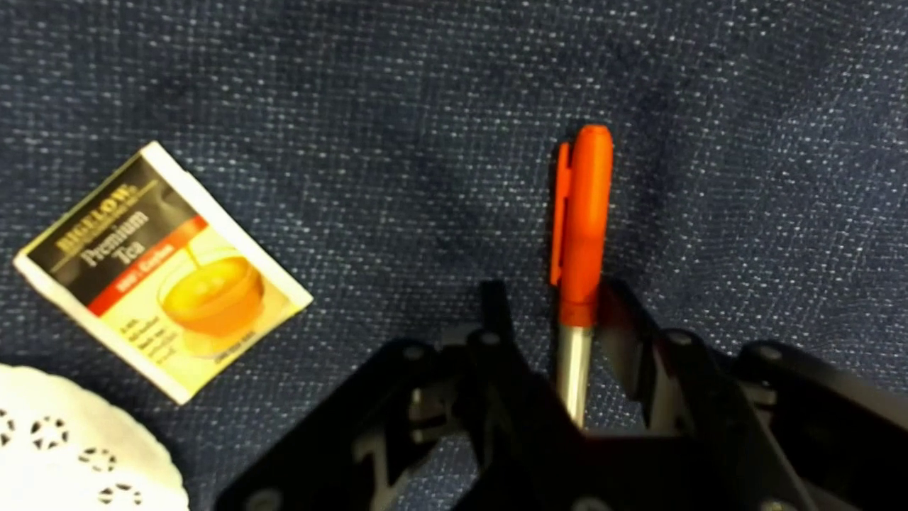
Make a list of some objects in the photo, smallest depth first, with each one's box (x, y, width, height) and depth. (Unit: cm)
tea bag packet: [13, 143, 299, 261], 15.1 cm
white paper doily: [0, 364, 188, 147], 16.4 cm

